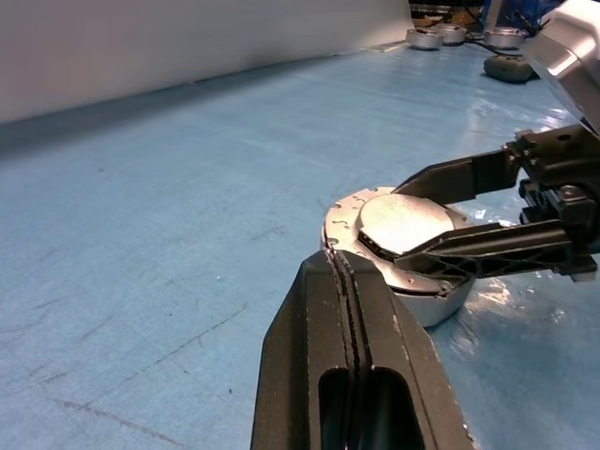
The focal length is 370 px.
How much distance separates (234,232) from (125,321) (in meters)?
0.10

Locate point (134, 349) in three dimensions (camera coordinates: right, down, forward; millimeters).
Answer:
(-85, 62, 191)

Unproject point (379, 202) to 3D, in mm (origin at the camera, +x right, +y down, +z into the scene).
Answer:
(49, -17, 221)

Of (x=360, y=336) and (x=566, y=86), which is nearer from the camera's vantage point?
(x=360, y=336)

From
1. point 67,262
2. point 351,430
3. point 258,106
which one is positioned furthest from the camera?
point 258,106

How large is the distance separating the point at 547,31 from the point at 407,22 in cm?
92.3

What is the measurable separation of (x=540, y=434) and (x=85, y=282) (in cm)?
25.7

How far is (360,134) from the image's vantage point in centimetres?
44.2

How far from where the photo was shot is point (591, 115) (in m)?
0.14

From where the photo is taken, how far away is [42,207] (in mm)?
306

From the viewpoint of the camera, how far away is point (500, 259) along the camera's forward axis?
0.17 m

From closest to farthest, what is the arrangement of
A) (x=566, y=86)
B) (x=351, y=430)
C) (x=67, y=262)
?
(x=351, y=430)
(x=566, y=86)
(x=67, y=262)

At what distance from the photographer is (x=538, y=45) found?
0.15m

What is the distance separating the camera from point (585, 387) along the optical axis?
176 mm

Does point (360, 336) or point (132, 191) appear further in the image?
point (132, 191)

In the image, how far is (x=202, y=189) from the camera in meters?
0.33

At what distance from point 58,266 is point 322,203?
199 millimetres

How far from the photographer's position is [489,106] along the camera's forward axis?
541mm

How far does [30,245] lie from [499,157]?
31.7 cm

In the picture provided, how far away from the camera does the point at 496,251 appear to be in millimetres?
164

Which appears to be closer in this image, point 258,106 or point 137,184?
point 137,184

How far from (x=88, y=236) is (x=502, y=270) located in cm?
27.1

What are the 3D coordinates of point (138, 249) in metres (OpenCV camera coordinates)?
(-0.113, 0.014, 0.260)
